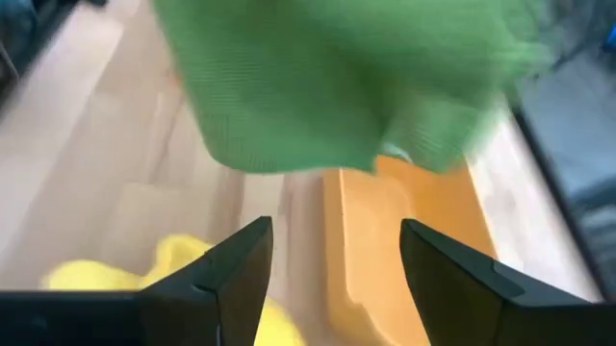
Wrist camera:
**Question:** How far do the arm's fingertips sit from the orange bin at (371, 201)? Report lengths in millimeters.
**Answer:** 231 millimeters

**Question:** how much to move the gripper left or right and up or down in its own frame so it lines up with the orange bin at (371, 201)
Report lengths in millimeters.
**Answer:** 54 millimeters to the right and 89 millimeters down

